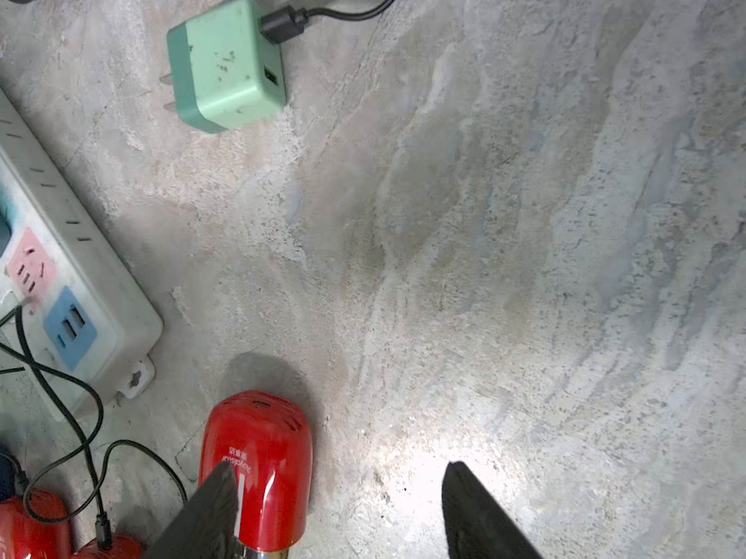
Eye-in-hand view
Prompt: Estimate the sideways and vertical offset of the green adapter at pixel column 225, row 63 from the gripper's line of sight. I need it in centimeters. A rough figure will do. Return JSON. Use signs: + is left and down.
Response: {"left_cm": 5, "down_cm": -9}

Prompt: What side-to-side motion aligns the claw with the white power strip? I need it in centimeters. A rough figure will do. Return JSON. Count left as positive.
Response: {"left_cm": 13}

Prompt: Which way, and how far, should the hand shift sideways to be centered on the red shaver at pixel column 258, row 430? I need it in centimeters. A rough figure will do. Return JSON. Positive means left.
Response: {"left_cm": 3}

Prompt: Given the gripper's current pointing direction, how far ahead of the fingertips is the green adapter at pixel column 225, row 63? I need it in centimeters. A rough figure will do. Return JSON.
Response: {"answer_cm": 12}

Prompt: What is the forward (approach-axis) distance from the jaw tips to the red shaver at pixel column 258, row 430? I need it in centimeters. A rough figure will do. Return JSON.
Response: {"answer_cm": 5}

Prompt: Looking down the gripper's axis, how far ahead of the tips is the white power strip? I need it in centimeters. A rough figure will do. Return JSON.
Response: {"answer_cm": 10}

